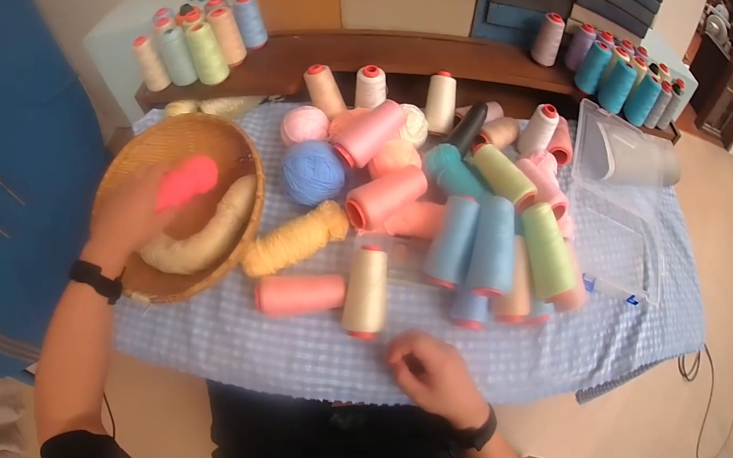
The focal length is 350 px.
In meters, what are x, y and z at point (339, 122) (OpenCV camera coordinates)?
(-0.039, -0.164, 0.514)

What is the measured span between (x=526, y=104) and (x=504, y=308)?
39.7 cm

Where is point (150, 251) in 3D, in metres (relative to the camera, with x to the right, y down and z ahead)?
(-0.299, 0.037, 0.415)

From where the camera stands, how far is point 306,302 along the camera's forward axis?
16.43 inches

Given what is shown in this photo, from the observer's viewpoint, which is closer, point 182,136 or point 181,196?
point 181,196

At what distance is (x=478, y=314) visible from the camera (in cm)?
41.5

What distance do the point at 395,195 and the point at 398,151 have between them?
93 millimetres

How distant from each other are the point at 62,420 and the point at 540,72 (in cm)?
89.2

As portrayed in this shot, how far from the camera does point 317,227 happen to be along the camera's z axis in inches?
17.52

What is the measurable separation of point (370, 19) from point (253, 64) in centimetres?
25.1

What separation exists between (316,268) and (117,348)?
0.333 metres

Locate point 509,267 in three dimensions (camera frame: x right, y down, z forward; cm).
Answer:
(17.0, 4.7, 37.9)

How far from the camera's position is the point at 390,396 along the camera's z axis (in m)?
0.419

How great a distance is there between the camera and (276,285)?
1.353 feet

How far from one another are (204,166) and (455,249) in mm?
360

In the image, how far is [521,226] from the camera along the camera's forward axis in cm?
41.3

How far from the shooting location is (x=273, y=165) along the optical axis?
552mm

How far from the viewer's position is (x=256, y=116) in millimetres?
589

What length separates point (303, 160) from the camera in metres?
0.444

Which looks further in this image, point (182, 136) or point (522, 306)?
point (182, 136)
